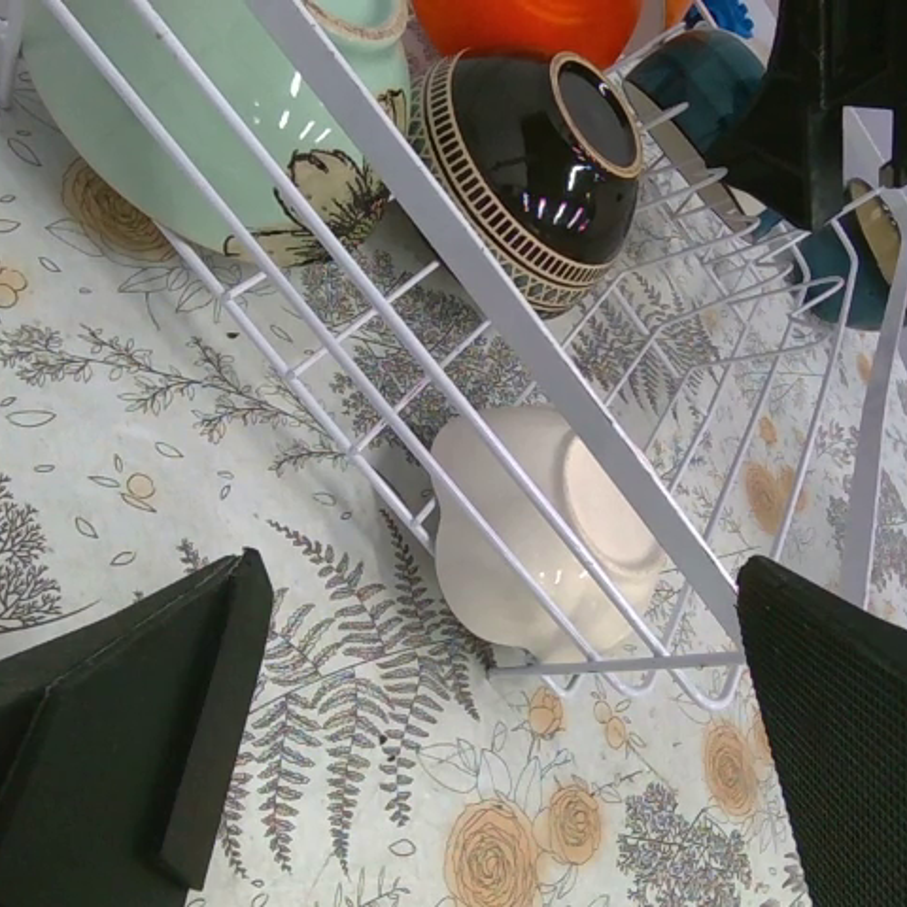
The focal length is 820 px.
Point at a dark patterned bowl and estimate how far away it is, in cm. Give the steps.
Position in the image: (524, 123)
Edge pixels: (467, 53), (616, 255)
Size in the image = sqrt((616 - 467)^2 + (255 - 53)^2) = 251 px
Real size ≈ 9.4 cm
Depth = focal length * real size / size in the image = 820 * 9.4 / 251 = 30.7 cm
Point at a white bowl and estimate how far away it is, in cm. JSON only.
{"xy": [496, 605], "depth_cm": 25.3}
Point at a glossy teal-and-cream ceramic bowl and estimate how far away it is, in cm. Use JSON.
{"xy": [229, 42], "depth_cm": 20.4}
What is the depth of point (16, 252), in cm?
22.3
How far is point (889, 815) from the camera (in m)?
0.089
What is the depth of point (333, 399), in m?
0.283
